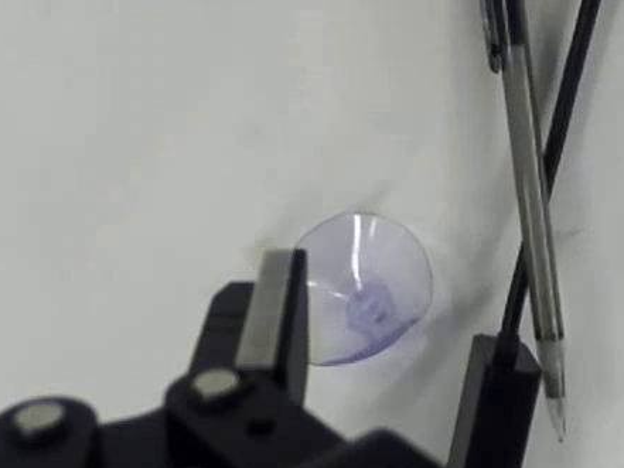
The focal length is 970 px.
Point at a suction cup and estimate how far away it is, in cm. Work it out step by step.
Location: (367, 291)
Edges: (361, 212), (375, 356)
Apparent size = √((375 - 361)² + (356 - 212)²) = 145 px
Physical size ≈ 4.4 cm
Depth = focal length × physical size / apparent size = 970 × 4.4 / 145 = 29.4 cm
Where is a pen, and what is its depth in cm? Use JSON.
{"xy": [531, 154], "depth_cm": 25.8}
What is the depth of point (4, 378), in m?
0.28
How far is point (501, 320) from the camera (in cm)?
27.8
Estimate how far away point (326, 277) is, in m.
0.27
